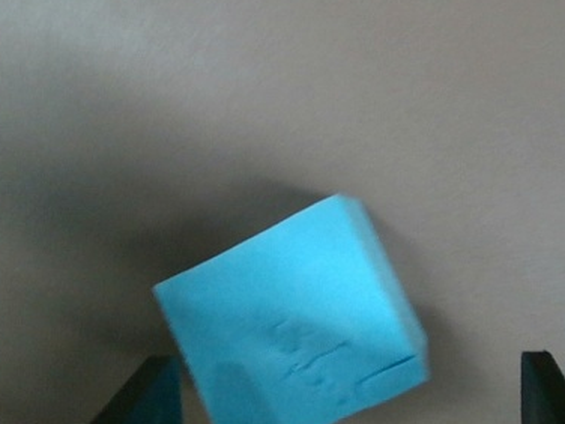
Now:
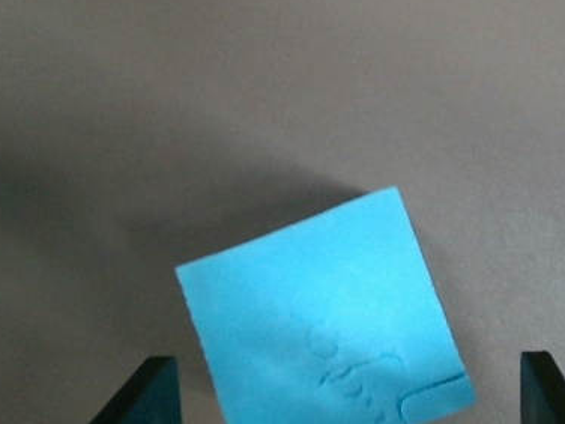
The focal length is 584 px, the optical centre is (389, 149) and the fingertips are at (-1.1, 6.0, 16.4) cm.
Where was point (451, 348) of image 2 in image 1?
[401, 333]
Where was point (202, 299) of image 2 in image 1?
[178, 310]
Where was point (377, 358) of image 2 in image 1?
[336, 348]
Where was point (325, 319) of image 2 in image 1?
[287, 317]
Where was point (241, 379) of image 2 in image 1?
[218, 377]
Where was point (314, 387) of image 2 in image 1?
[281, 378]
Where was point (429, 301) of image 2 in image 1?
[377, 293]
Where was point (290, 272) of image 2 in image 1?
[254, 279]
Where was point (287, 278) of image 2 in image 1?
[252, 284]
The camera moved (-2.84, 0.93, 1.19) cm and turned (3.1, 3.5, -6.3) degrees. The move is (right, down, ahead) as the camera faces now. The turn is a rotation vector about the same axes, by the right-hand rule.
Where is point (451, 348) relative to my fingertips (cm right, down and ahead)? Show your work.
Same point in image 1: (401, 333)
Lens distortion: small
Corrected for the turn = (401, 333) rotated by (-3.1, -3.5, 6.3) degrees = (343, 367)
Parallax in x = 343 − 451 = -108 px
Pixels from centre = 343 − 389 = -46 px
Depth = (focal length × move right − pixels from centre × move ahead) ÷ parallax = (584 × (-2.84) − (-46) × 1.19) ÷ (-108) = (-1658.56 − (-54.74)) ÷ (-108) = -1603.82 ÷ (-108) = 14.9 cm
Right of the camera = (x − centre x) × depth ÷ focal length = (451 − 389) × 14.9 ÷ 584 = 1.6 cm
Down from the camera = (y − centre y) × depth ÷ focal length = (348 − 149) × 14.9 ÷ 584 = 5.1 cm
Offset = (right, down, depth) − fingertips = (1.6, 5.1, 14.9) − (-1.1, 6.0, 16.4) = (2.7, -0.9, -1.5) cm
If I closed now, would that point be between the fingertips? maybe
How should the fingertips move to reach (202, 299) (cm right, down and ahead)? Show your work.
Same point in image 1: (178, 310)
Lens distortion: small
Corrected for the turn = (178, 310) rotated by (-3.1, -3.5, 6.3) degrees = (114, 322)
Parallax in x = 114 − 202 = -88 px
Pixels from centre = 114 − 389 = -275 px
Depth = (focal length × move right − pixels from centre × move ahead) ÷ parallax = (584 × (-2.84) − (-275) × 1.19) ÷ (-88) = (-1658.56 − (-327.25)) ÷ (-88) = -1331.31 ÷ (-88) = 15.1 cm
Right of the camera = (x − centre x) × depth ÷ focal length = (202 − 389) × 15.1 ÷ 584 = -4.8 cm
Down from the camera = (y − centre y) × depth ÷ focal length = (299 − 149) × 15.1 ÷ 584 = 3.9 cm
Offset = (right, down, depth) − fingertips = (-4.8, 3.9, 15.1) − (-1.1, 6.0, 16.4) = (-3.7, -2.1, -1.3) cm
If I closed now, would that point be between the fingertips? no
